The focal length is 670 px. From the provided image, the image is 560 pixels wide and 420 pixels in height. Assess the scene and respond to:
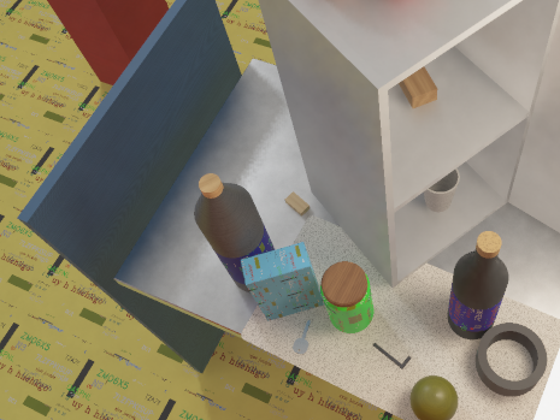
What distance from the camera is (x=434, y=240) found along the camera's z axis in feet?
3.73

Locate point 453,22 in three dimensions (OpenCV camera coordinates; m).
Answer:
(0.176, -0.191, 0.660)

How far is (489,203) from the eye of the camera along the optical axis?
1.15 meters

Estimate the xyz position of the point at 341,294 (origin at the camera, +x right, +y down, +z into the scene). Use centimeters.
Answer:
(9.2, 12.5, 98.5)

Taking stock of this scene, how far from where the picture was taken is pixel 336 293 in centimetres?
98.7

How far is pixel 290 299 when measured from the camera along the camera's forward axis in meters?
1.07

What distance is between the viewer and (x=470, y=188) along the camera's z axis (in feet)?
3.83

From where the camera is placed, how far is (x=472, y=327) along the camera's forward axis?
100.4cm

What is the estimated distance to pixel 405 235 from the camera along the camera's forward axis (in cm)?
114.9

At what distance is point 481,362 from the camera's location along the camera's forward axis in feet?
3.26

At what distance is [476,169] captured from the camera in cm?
117.2

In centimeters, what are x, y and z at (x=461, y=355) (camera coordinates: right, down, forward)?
(29.1, 23.3, 105.1)
